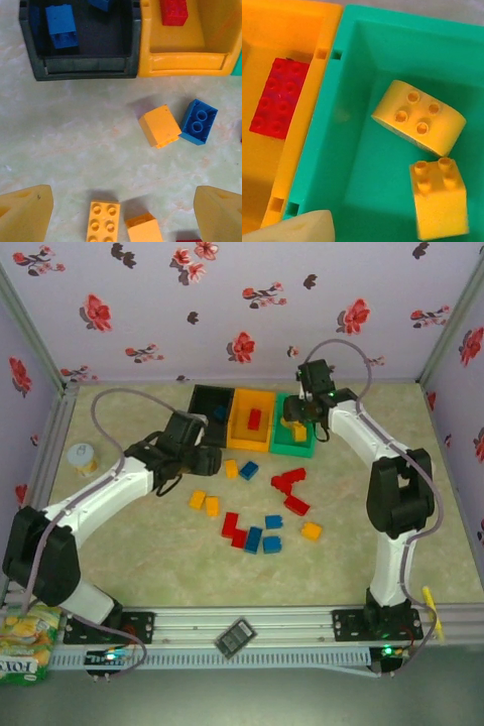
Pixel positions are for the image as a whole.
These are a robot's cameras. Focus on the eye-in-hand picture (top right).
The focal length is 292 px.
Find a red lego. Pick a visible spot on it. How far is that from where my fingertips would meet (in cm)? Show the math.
Where the fingertips would meet: pixel (410, 221), depth ~ 9.3 cm
Red lego: pixel (278, 96), depth ~ 22.7 cm
Ahead = object depth - fingertip depth = 22.7 - 9.3 = 13.4 cm
Right of the fingertips ~ -10.1 cm
Down from the fingertips ~ -4.5 cm
Total distance = sqrt(ahead**2 + right**2 + down**2) = sqrt(13.4**2 + (-10.1)**2 + (-4.5)**2) = 17.4 cm
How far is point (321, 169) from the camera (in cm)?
16.5
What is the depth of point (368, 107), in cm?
23.8
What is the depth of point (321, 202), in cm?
17.6
